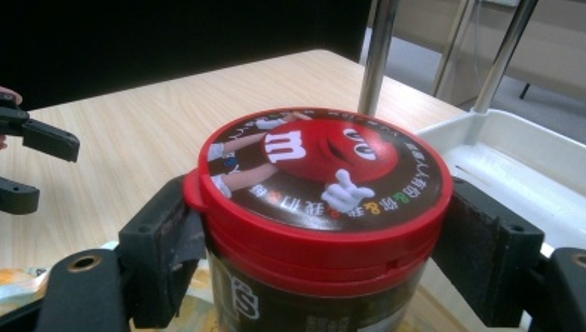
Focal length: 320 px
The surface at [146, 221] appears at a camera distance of 2.6 inches.
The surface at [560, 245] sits 9.9 inches from the camera.
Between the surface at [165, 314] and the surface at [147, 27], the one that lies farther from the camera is the surface at [147, 27].
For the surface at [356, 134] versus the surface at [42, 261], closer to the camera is the surface at [356, 134].
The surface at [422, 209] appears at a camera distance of 2.7 inches.
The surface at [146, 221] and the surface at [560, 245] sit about 11.9 inches from each other.
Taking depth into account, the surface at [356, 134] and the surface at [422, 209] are 1.2 inches apart.
